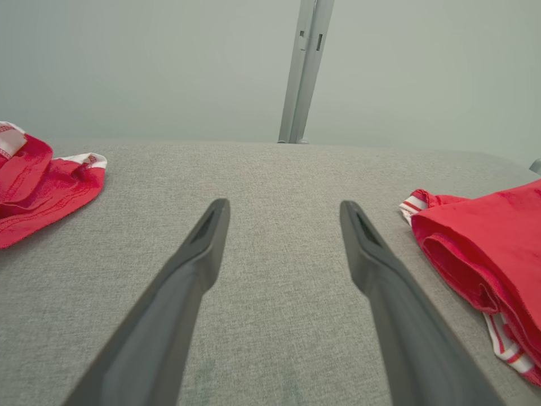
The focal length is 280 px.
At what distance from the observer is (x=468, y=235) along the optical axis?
0.742ft

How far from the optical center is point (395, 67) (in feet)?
2.274

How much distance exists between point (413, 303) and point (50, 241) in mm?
243

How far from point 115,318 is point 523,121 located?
4.117 ft

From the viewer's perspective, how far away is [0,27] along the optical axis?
1.555ft

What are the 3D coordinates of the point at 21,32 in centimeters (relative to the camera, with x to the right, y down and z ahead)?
(-47.4, -32.4, 48.6)

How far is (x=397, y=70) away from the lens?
0.700 m

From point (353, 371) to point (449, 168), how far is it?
15.43 inches

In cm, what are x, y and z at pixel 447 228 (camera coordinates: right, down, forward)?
(15.2, 2.1, 23.3)

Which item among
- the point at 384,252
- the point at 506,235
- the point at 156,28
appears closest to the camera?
the point at 384,252

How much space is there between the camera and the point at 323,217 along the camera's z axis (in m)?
0.271

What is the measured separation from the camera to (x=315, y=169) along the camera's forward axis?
35.5 centimetres

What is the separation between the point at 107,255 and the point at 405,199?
1.006 feet

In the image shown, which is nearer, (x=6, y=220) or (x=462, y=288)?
(x=6, y=220)

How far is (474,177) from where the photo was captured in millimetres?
417

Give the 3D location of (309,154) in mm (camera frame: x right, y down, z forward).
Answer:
(58, -72, 403)

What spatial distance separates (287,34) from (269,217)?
510 millimetres

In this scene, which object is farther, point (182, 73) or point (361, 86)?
point (361, 86)

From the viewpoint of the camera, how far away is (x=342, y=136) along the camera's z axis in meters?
0.787

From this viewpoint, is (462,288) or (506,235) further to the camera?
(506,235)

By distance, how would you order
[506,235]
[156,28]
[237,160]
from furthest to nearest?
[156,28]
[237,160]
[506,235]

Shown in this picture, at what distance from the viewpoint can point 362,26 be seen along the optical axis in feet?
2.027

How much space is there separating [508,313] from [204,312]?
0.703 feet
